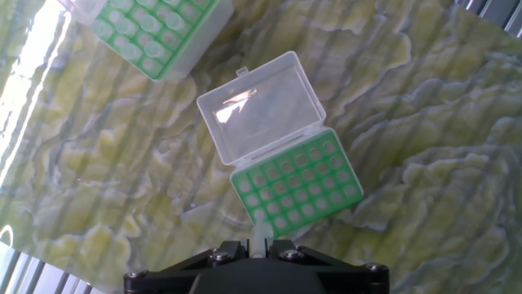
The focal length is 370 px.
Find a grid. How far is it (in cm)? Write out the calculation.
Position in the image: (299, 186)
Edge pixels: (247, 211), (348, 162)
Apparent size = √((348 - 247)² + (211 - 162)²) = 112 px
Real size ≈ 12.1 cm
Depth = focal length · real size / apparent size = 370 · 12.1 / 112 = 40.0 cm
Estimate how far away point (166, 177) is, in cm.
53.8
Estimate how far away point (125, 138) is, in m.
0.529
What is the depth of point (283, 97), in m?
0.511
